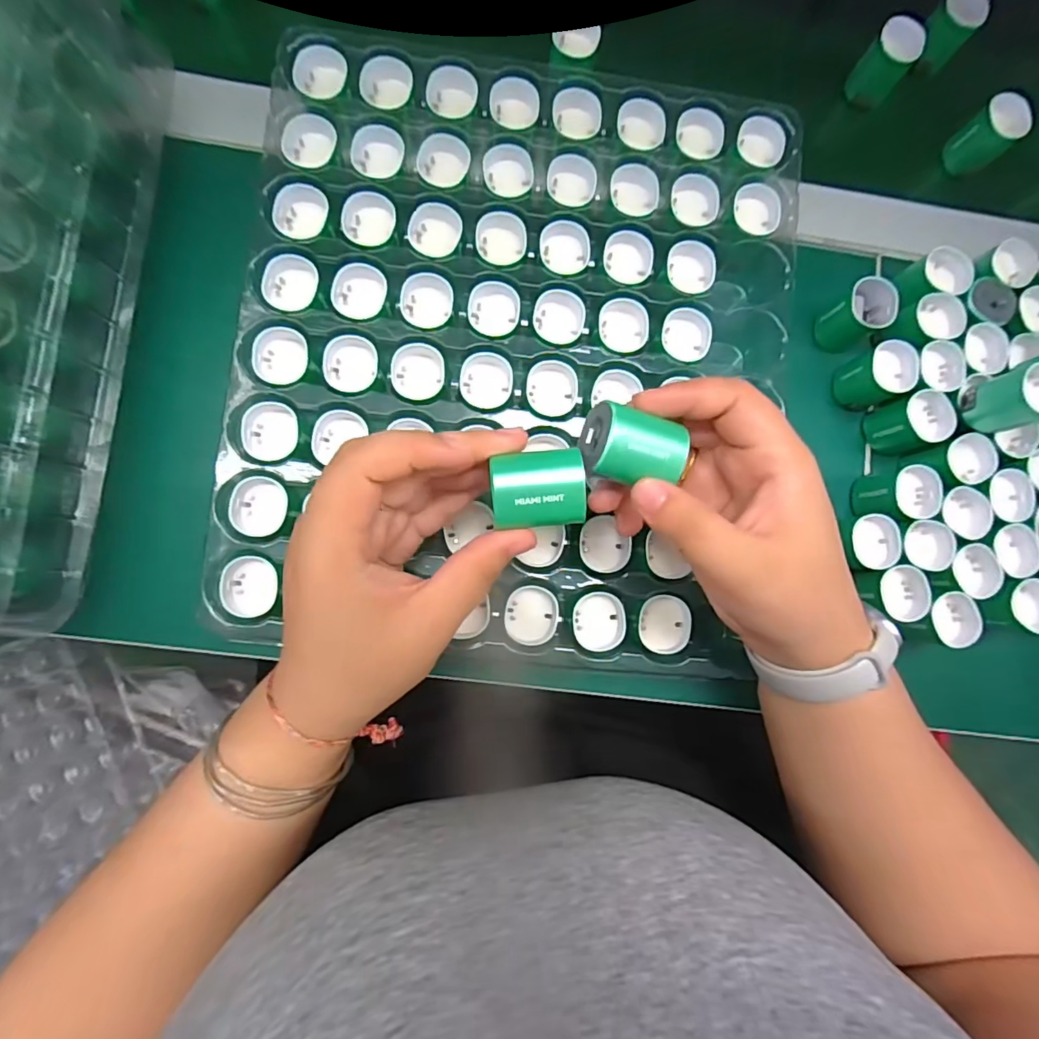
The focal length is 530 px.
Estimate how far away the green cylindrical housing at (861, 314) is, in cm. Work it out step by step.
Opposite edges: (823, 350), (893, 283)
Physical size ~ 5.8 cm
Apparent size = sqrt((893 - 823)**2 + (350 - 283)**2) = 97 px
Distance from the camera = focal length * physical size / apparent size = 530 * 5.8 / 97 = 31.7 cm
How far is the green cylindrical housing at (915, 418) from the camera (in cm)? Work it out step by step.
Opposite edges: (864, 439), (955, 408)
Physical size ~ 5.7 cm
Apparent size = sqrt((955 - 864)**2 + (439 - 408)**2) = 96 px
Distance from the camera = focal length * physical size / apparent size = 530 * 5.7 / 96 = 31.5 cm
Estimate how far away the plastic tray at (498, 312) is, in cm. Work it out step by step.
Opposite edges: (552, 66), (465, 679)
Physical size ~ 34.5 cm
Apparent size = sqrt((552 - 465)**2 + (679 - 66)**2) = 619 px
Distance from the camera = focal length * physical size / apparent size = 530 * 34.5 / 619 = 29.5 cm
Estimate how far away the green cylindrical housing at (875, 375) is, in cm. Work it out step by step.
Opposite edges: (831, 392), (919, 357)
Physical size ~ 5.7 cm
Apparent size = sqrt((919 - 831)**2 + (392 - 357)**2) = 95 px
Distance from the camera = focal length * physical size / apparent size = 530 * 5.7 / 95 = 31.8 cm
